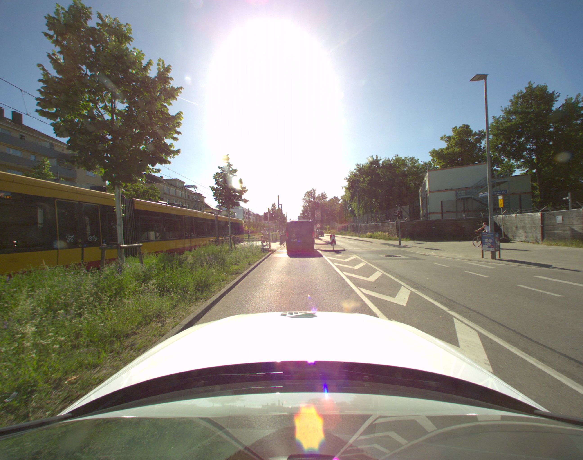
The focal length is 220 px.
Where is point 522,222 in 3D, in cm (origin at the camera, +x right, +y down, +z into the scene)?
(1716, -48, 1650)

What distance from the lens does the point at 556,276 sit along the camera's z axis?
21.5ft

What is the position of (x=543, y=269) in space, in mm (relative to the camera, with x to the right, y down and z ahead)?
(8710, 1417, 7677)

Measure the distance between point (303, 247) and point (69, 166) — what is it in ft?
38.2

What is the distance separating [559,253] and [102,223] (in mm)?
20068

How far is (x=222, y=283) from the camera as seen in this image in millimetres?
6054

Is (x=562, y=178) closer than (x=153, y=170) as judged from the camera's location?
No

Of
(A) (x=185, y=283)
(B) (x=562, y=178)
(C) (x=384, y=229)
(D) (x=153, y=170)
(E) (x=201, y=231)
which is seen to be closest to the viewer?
(A) (x=185, y=283)

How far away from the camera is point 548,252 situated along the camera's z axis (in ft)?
35.8

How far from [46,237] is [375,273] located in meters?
10.1

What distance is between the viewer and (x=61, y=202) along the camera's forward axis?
6.86m

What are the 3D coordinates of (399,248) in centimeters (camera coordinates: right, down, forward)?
(780, 149, 1641)

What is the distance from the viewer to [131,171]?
16.7 feet

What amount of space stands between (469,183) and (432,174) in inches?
166

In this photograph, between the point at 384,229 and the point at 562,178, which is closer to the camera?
the point at 384,229

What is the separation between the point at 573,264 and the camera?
8.21 m

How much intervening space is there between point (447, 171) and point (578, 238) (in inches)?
686

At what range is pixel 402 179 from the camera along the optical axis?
4209 cm

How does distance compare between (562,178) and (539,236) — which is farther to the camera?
(562,178)

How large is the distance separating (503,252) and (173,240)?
18528mm

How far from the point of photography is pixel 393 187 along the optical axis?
40783 millimetres

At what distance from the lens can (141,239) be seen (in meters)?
10.7

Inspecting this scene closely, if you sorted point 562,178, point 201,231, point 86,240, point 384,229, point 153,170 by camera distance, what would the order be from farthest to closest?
point 562,178 > point 384,229 > point 201,231 > point 86,240 > point 153,170
